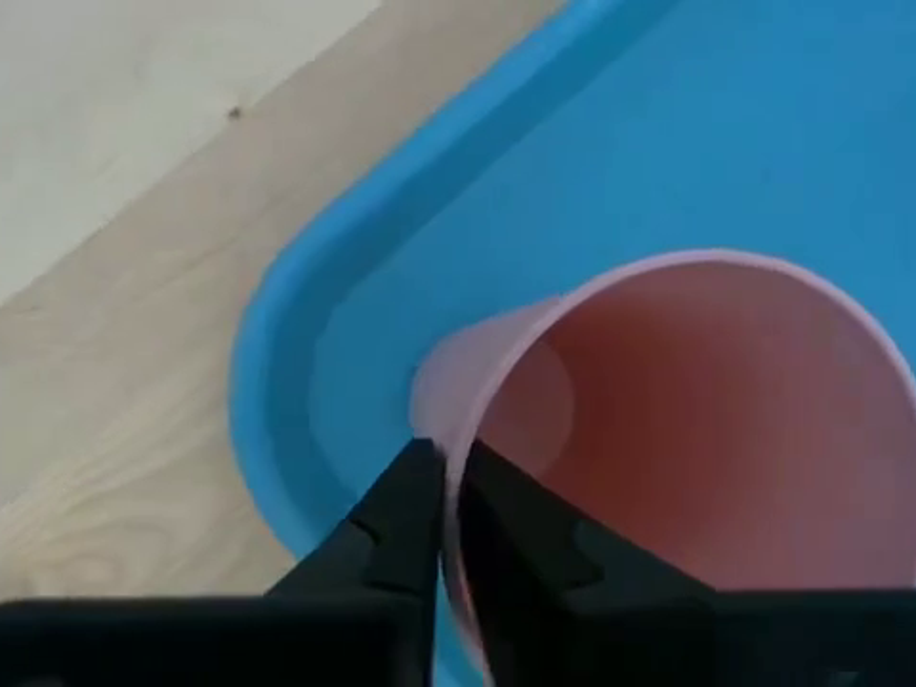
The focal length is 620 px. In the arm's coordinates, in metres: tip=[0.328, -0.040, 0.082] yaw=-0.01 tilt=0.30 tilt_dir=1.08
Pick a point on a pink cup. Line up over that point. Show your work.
Pink cup: at (695, 392)
Where the gripper would land: (373, 386)
Gap right in the image ≈ 0.065 m
Gap up in the image ≈ 0.007 m
Image right, in the arm's axes = (cos(yaw), sin(yaw)) = (cos(-0.01), sin(-0.01)) = (1.000, -0.010)
Image up, in the arm's axes = (-sin(yaw), cos(yaw)) = (0.010, 1.000)
Move = gap right × image right + gap up × image up = 0.065 × (1.000, -0.010) + 0.007 × (0.010, 1.000) = (0.065, 0.006) m
Target = tip + move = (0.328, -0.040) + (0.065, 0.006) = (0.393, -0.034) m
Distance to move = √(0.065² + 0.006²) = 0.065 m
Lined up to begin with (within 0.02 m)? 0.065 ≥ 0.02, so no
